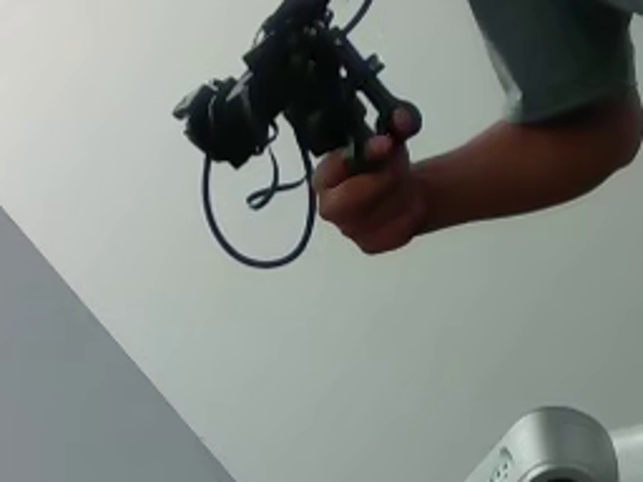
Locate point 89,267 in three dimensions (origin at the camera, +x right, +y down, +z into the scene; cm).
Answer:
(-41.7, 4.7, 273.9)

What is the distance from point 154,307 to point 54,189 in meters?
0.32

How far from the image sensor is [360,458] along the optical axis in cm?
251.6

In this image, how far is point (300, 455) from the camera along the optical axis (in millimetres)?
2532

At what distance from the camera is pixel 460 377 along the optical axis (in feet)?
8.37

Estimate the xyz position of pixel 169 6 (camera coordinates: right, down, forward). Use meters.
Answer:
(-0.292, -0.451, 2.970)

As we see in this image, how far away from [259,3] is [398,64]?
11.88 inches

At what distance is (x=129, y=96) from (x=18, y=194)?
0.913 ft

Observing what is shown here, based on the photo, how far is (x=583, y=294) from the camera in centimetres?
258.5

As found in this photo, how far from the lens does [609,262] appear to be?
2.60m

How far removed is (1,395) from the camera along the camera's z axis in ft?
2.69

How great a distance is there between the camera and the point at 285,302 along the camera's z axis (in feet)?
8.67

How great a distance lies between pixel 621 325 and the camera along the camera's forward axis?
8.391 feet

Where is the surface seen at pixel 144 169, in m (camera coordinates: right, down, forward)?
(-0.325, -0.131, 2.809)

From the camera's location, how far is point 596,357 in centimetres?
253.8

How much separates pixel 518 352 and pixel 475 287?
0.14 meters

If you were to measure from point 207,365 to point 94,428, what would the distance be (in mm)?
1813
